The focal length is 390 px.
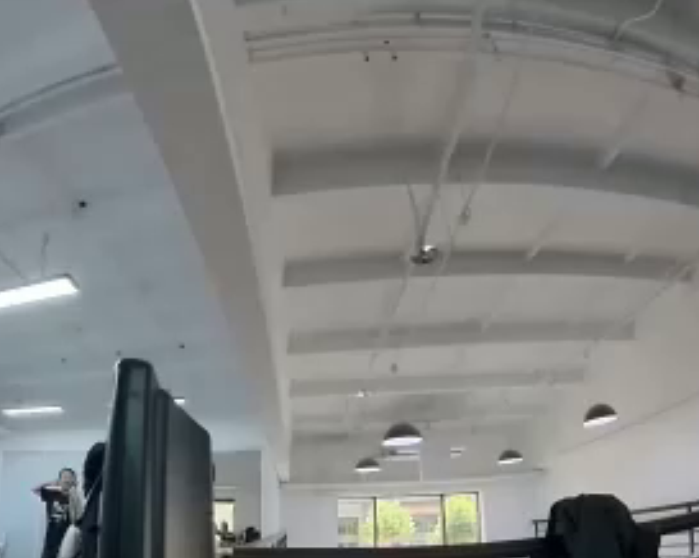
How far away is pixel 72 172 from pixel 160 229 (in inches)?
39.54

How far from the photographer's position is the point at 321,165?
3.37 metres

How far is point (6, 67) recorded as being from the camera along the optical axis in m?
1.77

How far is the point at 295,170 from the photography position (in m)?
3.33

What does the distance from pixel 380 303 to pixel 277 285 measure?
4.947 ft

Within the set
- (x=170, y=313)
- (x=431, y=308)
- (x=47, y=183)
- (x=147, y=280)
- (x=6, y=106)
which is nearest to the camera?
(x=6, y=106)

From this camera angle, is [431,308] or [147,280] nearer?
[147,280]

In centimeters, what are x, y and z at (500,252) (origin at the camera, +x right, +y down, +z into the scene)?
(173.2, -35.0, 494.3)

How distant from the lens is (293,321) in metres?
5.50

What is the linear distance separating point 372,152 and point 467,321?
3.46 m

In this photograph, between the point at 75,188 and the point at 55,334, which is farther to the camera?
the point at 55,334

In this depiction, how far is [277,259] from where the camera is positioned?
427.0 cm

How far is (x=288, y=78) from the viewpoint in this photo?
2688mm

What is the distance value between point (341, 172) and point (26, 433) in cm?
647.9

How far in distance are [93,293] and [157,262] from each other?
40.54 inches

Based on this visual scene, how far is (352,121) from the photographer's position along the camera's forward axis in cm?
310.6

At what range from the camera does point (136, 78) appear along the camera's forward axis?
3.093ft

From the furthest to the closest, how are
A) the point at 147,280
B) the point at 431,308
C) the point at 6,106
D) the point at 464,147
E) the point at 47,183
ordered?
the point at 431,308, the point at 147,280, the point at 464,147, the point at 47,183, the point at 6,106

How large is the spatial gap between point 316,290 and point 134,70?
4109 mm

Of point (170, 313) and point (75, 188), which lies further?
point (170, 313)

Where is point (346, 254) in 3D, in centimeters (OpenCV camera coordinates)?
(-2.6, -26.3, 460.0)

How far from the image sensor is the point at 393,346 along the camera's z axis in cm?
591.3

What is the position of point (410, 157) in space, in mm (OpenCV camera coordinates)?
(516, -976, 3487)
